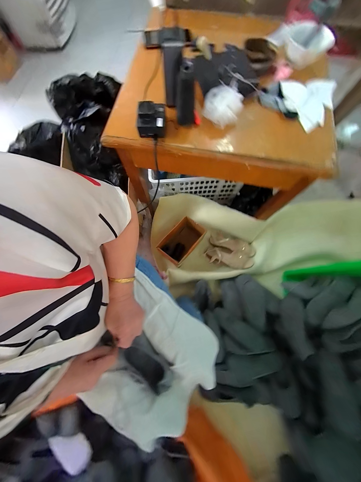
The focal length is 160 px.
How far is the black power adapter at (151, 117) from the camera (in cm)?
40.9
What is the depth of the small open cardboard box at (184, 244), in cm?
87.2
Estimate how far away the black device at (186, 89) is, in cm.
38.0
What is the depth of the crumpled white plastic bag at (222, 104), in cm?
41.9
